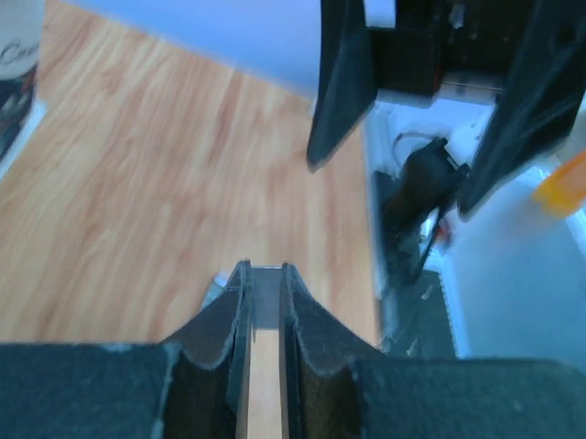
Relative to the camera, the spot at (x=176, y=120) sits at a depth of 58.1 centimeters.
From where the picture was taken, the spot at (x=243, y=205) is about 53.9 centimeters away.
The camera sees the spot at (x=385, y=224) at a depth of 62.1 centimeters.
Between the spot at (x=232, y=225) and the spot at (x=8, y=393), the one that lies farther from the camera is the spot at (x=232, y=225).
